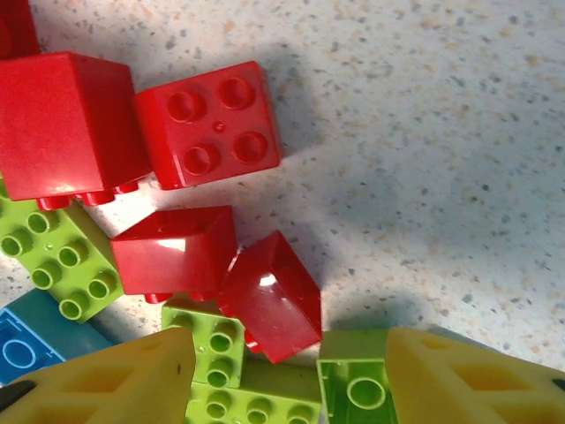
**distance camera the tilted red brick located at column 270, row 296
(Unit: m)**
Around 0.108m.

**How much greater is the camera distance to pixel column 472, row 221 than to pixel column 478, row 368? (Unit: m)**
Around 0.056m.

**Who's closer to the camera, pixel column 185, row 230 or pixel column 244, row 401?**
Pixel column 185, row 230.

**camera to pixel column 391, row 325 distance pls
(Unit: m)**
Around 0.141m.

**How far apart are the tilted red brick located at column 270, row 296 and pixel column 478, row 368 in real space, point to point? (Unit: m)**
Around 0.058m.

